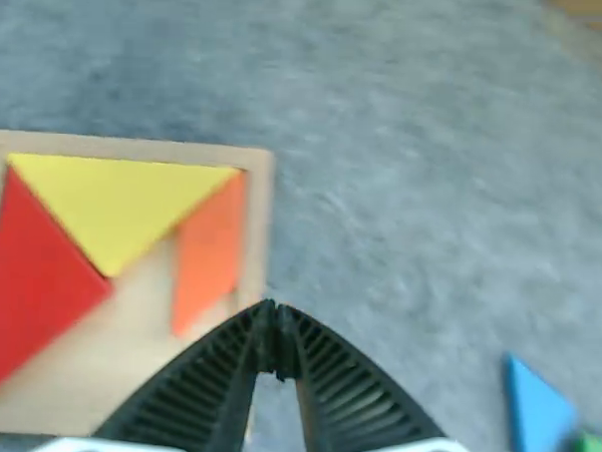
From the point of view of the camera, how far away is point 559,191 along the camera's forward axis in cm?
20.6

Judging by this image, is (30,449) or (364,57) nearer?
(30,449)

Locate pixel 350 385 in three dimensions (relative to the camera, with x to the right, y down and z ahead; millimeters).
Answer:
(10, 33, 92)

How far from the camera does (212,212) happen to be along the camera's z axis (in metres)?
0.187

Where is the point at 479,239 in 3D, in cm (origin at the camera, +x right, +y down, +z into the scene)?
(8.0, 0.6, 20.0)

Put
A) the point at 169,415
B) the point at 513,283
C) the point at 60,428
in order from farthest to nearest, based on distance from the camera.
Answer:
the point at 513,283
the point at 60,428
the point at 169,415

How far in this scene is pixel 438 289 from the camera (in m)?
0.196

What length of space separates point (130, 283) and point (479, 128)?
0.170m

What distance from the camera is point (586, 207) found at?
205 millimetres

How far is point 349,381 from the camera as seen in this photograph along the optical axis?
3.65 inches

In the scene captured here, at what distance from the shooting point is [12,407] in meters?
0.177

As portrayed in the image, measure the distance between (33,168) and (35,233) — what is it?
27mm

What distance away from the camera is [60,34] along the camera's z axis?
20.7 centimetres

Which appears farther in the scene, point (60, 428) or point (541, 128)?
point (541, 128)

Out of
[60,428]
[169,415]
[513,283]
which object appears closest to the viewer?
[169,415]

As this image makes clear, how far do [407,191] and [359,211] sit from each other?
0.024m

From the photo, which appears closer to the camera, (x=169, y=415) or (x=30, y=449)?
(x=169, y=415)

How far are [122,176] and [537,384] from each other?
0.192 meters

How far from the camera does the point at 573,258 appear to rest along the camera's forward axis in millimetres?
201

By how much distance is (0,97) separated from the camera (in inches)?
7.92

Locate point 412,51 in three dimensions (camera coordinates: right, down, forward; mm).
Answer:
(53, -83, 214)

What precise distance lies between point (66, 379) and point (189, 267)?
0.066 meters

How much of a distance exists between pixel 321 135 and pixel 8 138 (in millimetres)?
132
